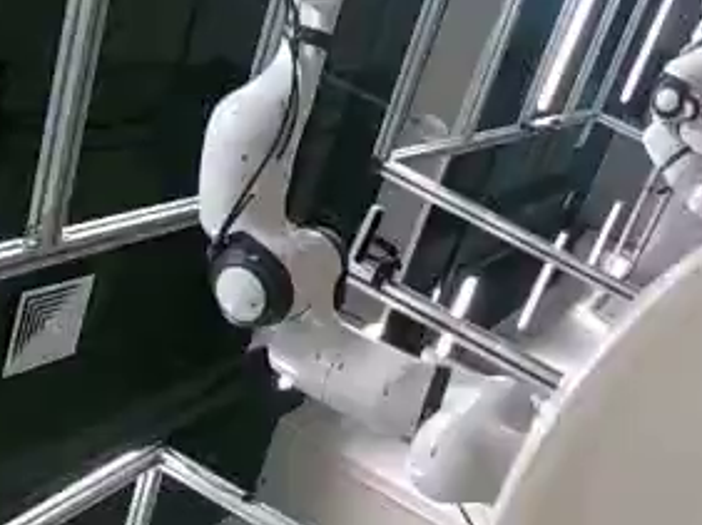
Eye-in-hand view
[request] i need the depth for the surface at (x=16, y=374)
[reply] 4.53 m
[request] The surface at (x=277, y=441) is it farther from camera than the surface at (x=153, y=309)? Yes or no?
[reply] yes
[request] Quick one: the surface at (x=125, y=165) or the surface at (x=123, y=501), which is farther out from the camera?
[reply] the surface at (x=123, y=501)
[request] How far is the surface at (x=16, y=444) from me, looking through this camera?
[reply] 4.70 m
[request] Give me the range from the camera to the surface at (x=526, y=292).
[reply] 7.41 m
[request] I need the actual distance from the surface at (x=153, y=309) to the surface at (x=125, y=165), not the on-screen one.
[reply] 1.17 m
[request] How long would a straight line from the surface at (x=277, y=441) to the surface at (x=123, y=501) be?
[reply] 1.55 m
